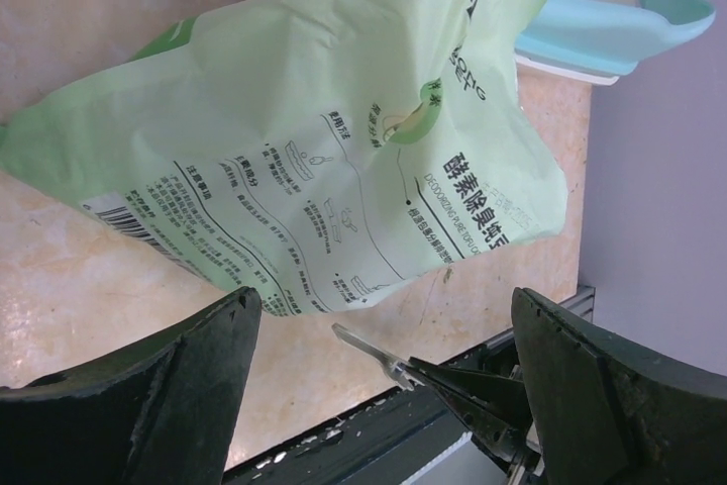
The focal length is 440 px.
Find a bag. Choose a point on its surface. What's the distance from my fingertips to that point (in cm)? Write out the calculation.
Where the fingertips would meet: pixel (384, 299), depth ≈ 14.9 cm
Bag: pixel (307, 146), depth ≈ 20.2 cm
Forward = object depth − fingertip depth = 20.2 − 14.9 = 5.3 cm
Right of the fingertips ≈ -3.6 cm
Down from the fingertips ≈ -6.4 cm
Total distance = √(forward² + right² + down²) = √(5.3² + (-3.6)² + (-6.4)²) = 9.1 cm
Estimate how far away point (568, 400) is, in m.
0.102
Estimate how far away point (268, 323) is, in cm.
36.4
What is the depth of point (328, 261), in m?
0.239
